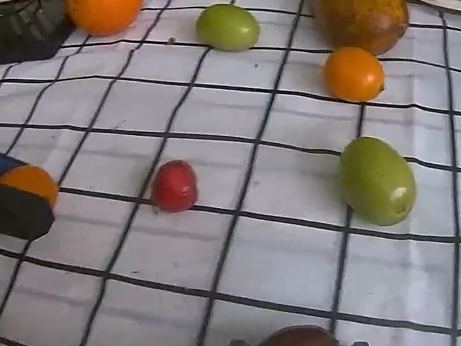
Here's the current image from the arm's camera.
the green fruit at (378, 182) width, estimated:
1.5 inches
range to the small red fruit at (175, 188):
7.6 inches
